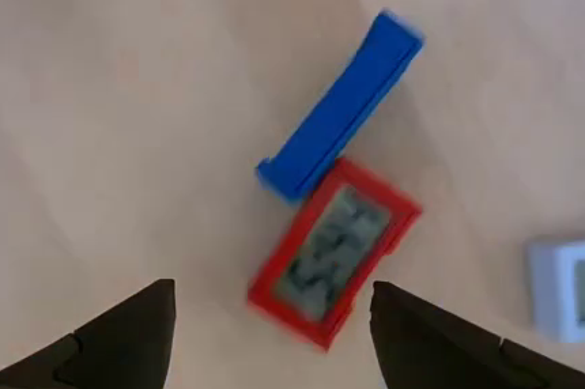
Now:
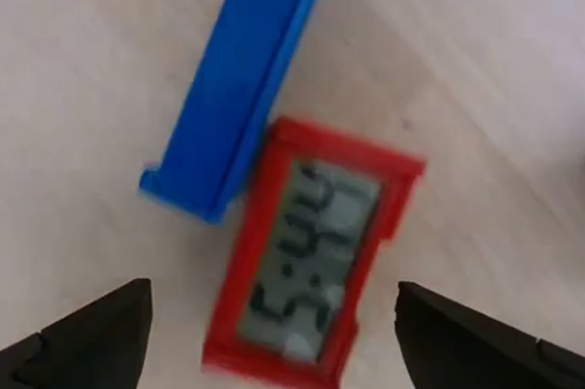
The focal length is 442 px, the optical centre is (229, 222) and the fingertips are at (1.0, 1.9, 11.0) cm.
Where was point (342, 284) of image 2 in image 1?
[349, 276]
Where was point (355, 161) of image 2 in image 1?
[380, 197]
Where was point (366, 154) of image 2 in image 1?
[387, 195]
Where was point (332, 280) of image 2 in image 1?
[345, 271]
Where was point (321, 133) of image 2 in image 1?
[364, 174]
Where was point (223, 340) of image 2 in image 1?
[262, 291]
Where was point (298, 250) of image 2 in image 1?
[328, 244]
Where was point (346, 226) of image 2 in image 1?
[365, 231]
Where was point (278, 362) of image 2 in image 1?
[295, 316]
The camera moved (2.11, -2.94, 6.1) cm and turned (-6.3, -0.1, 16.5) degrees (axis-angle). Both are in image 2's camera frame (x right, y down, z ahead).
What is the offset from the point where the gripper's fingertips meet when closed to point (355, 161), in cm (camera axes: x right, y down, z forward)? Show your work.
Match in image 1: (380, 197)
Lens distortion: small
Without the rotation = (380, 197) rotated by (6.3, 0.1, -16.5) degrees = (363, 105)
Parallax in y = 105 - 161 = -56 px
Pixels from centre = 105 - 222 = -117 px
Depth = (focal length · move down - pixels from centre · move ahead) / parallax = (442 · (-2.94) - (-117) · 6.1) / (-56) = (-1299.48 - (-713.7)) / (-56) = -585.78 / (-56) = 10.5 cm
Right of the camera = (x - centre x) · depth / focal length = (355 - 229) · 10.5 / 442 = 3.0 cm
Down from the camera = (y - centre y) · depth / focal length = (161 - 222) · 10.5 / 442 = -1.4 cm
From the fingertips = (right, down, depth) - fingertips = (3.0, -1.4, 10.5) - (1.0, 1.9, 11.0) = (2.0, -3.3, -0.5) cm
Would the fingertips close on that exact spot? no
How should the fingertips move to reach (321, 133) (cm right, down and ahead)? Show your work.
Match in image 1: (364, 174)
Lens distortion: small
Without the rotation = (364, 174) rotated by (6.3, 0.1, -16.5) degrees = (341, 87)
Parallax in y = 87 - 133 = -46 px
Pixels from centre = 87 - 222 = -135 px
Depth = (focal length · move down - pixels from centre · move ahead) / parallax = (442 · (-2.94) - (-135) · 6.1) / (-46) = (-1299.48 - (-823.5)) / (-46) = -475.98 / (-46) = 10.3 cm
Right of the camera = (x - centre x) · depth / focal length = (321 - 229) · 10.3 / 442 = 2.1 cm
Down from the camera = (y - centre y) · depth / focal length = (133 - 222) · 10.3 / 442 = -2.1 cm
From the fingertips = (right, down, depth) - fingertips = (2.1, -2.1, 10.3) - (1.0, 1.9, 11.0) = (1.1, -4.0, -0.7) cm
Would the fingertips close on that exact spot? no
